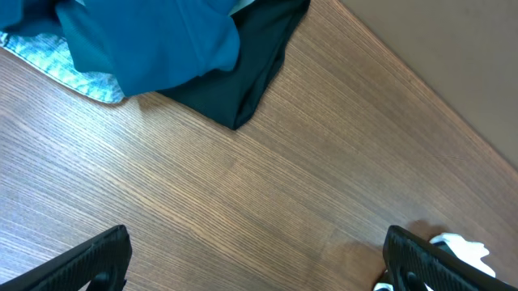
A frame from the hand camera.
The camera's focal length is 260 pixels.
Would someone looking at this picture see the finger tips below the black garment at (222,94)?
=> Yes.
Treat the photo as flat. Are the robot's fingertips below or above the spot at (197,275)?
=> Above.
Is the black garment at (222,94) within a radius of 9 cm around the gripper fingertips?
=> No.
